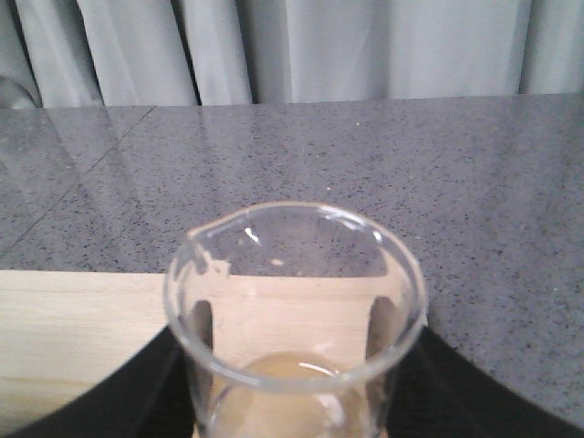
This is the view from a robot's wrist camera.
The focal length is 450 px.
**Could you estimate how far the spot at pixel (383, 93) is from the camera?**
Looks like 20.6 in.

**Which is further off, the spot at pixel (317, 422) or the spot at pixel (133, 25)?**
Farther: the spot at pixel (133, 25)

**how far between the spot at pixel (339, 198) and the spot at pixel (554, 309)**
They're about 6.3 in apart.

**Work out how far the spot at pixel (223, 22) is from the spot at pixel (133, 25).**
Roughly 4.0 in in a straight line.

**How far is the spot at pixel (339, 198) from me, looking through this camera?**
It's 13.5 in away.

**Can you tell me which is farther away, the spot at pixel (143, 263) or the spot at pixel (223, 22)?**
The farther one is the spot at pixel (223, 22).

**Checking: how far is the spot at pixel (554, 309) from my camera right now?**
It's 9.4 in away.

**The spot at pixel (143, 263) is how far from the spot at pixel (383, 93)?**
That's roughly 13.8 in.

